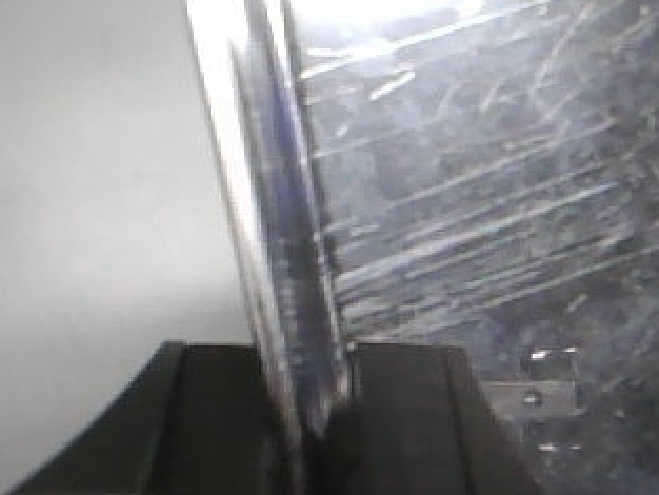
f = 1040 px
<question>Which lies at the greater depth: pixel column 45, row 335 or the silver tray seen at column 653, row 367?</question>
<answer>Between pixel column 45, row 335 and the silver tray seen at column 653, row 367, the object deeper in the scene is pixel column 45, row 335.</answer>
<question>Which is at a greater distance from the camera, pixel column 594, row 268 or pixel column 64, row 45?</question>
<answer>Looking at pixel column 594, row 268 and pixel column 64, row 45, the one further back is pixel column 64, row 45.</answer>
<question>Pixel column 318, row 175 or pixel column 300, row 373, which one's closer?</question>
<answer>Of pixel column 318, row 175 and pixel column 300, row 373, the one nearer the lens is pixel column 300, row 373.</answer>
<question>I want to know how far pixel column 377, row 100 is from the camera. (Unit: cm)</question>
<answer>Pixel column 377, row 100 is at a depth of 15.8cm.</answer>
<question>How far into the scene is pixel column 390, row 386, counting from the camera in cm?</question>
<answer>The distance from the camera to pixel column 390, row 386 is 10.7cm.</answer>
<question>I'm wondering how far the silver tray seen at column 653, row 367 is from pixel column 318, row 175. (Unit: cm)</question>
<answer>The actual distance between pixel column 318, row 175 and the silver tray seen at column 653, row 367 is close to 6.5cm.</answer>
<question>Can you estimate how far pixel column 64, row 45 is from pixel column 300, row 373 in cm?</question>
<answer>The estimated distance from pixel column 64, row 45 to pixel column 300, row 373 is 96.8cm.</answer>
